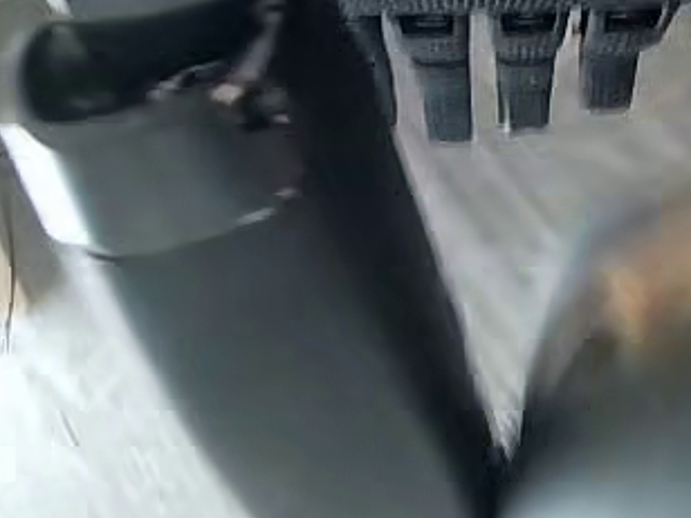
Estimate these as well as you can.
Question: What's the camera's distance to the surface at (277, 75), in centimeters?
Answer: 6.5 cm.

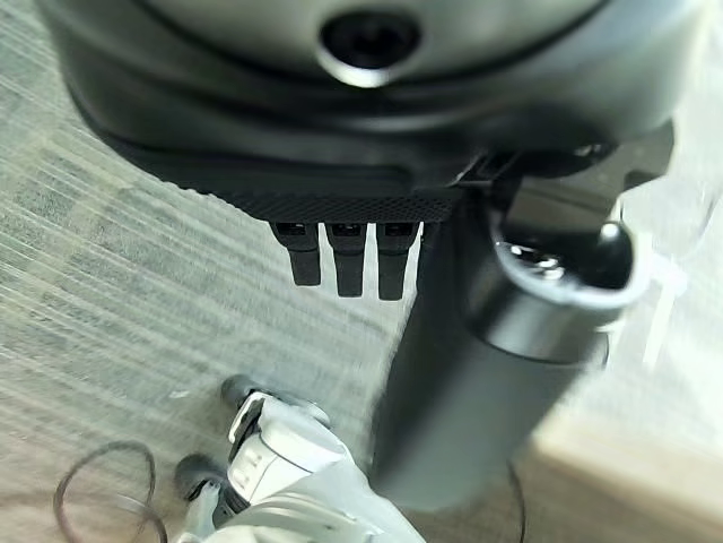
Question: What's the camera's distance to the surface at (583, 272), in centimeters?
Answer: 5.8 cm.

